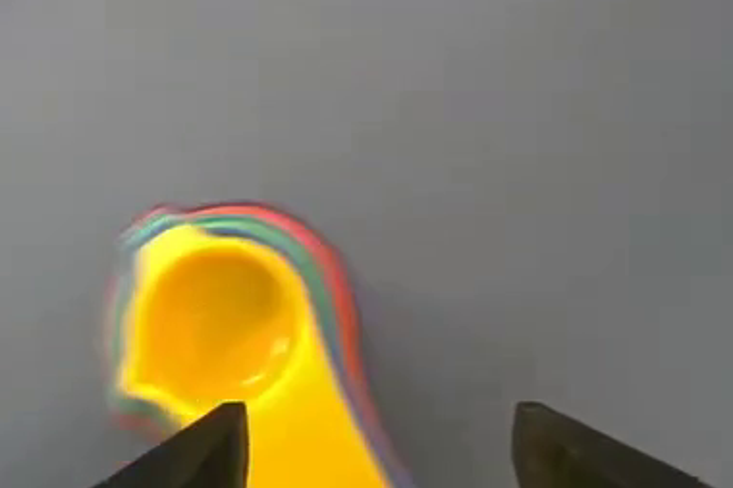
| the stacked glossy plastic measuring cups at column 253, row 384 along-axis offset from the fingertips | 7.2 cm. |
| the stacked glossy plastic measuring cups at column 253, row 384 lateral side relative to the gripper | Left. |
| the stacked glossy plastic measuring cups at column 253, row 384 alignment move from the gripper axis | Left by 3.2 cm; down by 2.5 cm. |
